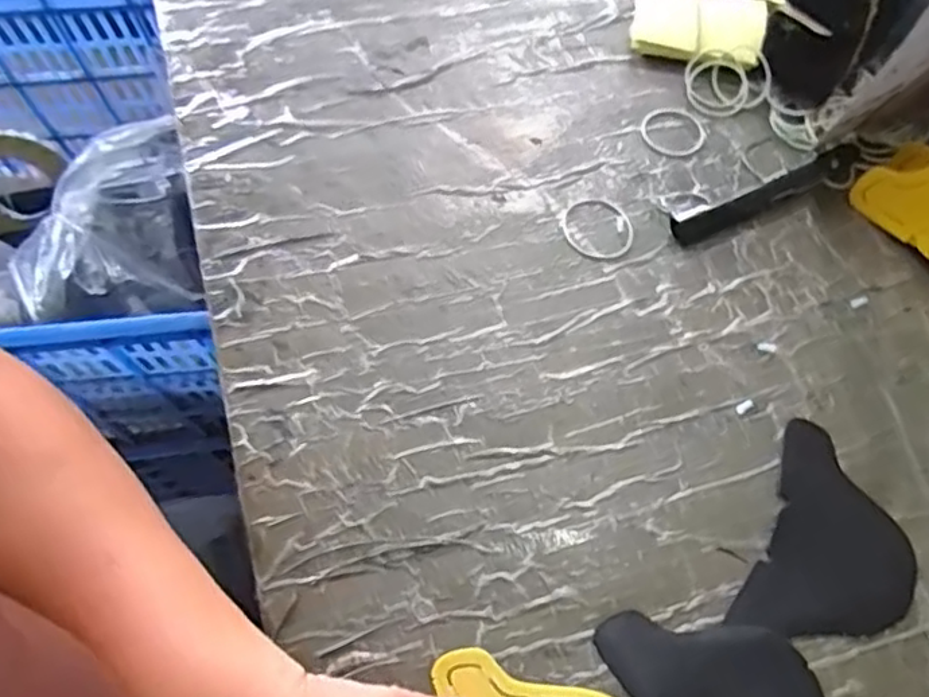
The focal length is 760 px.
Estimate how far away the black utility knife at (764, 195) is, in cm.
49.7
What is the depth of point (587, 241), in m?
0.49
